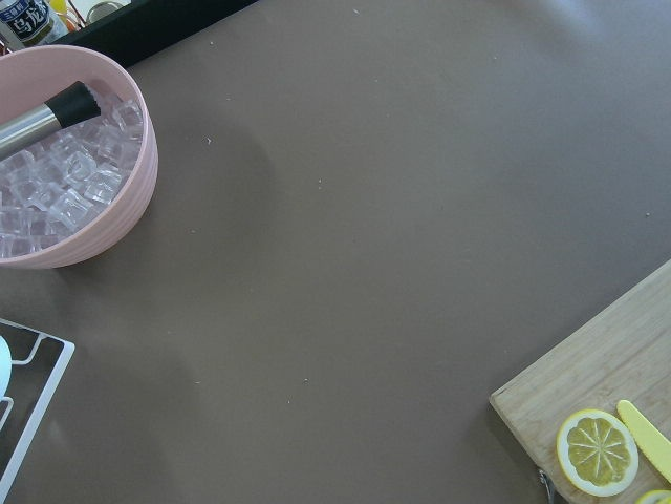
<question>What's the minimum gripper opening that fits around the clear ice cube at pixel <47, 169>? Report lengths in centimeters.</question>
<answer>2.7 cm</answer>
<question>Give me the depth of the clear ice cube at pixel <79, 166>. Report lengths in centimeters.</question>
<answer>41.1 cm</answer>
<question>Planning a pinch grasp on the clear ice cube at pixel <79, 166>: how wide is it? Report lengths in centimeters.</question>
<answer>2.9 cm</answer>
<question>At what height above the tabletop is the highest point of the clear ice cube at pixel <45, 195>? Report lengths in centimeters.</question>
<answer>6.5 cm</answer>
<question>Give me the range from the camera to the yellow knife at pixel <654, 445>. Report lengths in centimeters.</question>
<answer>34.9 cm</answer>
